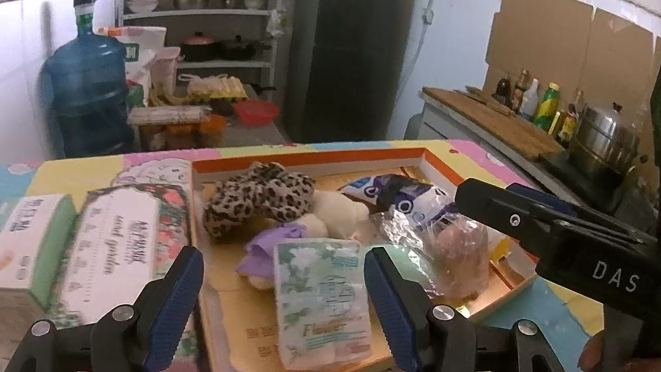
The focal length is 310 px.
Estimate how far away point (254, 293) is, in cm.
20.1
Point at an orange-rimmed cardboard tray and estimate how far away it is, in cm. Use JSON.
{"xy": [238, 314], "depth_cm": 18.4}
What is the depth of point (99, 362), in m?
0.051
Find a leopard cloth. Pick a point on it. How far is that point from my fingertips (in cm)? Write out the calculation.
Where the fingertips would meet: at (286, 252), depth ≈ 13.1 cm
Leopard cloth: at (279, 194), depth ≈ 23.4 cm
Ahead = object depth - fingertip depth = 23.4 - 13.1 = 10.3 cm
Right of the fingertips ≈ -0.5 cm
Down from the fingertips ≈ -1.8 cm
Distance = √(ahead² + right² + down²) = √(10.3² + (-0.5)² + (-1.8)²) = 10.5 cm
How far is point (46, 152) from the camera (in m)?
0.693
